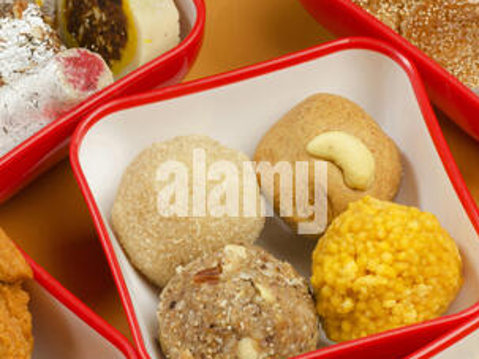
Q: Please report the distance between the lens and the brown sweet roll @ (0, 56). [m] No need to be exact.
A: 0.45 metres
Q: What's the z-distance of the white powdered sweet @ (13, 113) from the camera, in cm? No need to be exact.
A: 43 centimetres
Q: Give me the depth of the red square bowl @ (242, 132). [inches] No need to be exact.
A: 18 inches
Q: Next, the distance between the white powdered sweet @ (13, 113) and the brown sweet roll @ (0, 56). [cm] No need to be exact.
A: 3 centimetres
